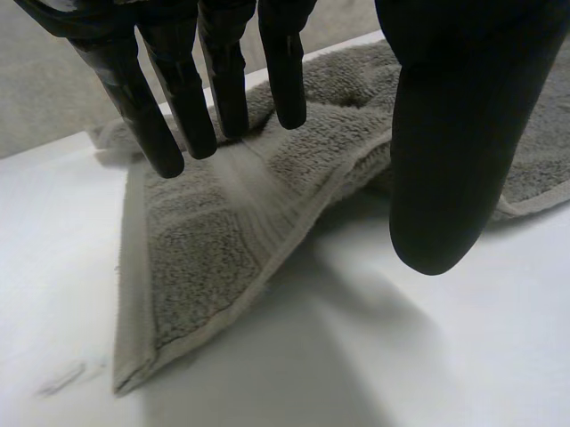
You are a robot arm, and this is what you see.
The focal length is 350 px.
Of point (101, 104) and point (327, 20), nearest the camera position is point (101, 104).
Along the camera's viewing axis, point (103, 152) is 523 mm out.
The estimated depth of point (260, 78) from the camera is 646 mm.
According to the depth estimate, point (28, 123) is 566 mm from the camera.
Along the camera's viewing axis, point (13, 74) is 532 mm out.
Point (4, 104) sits 543 mm from the camera.
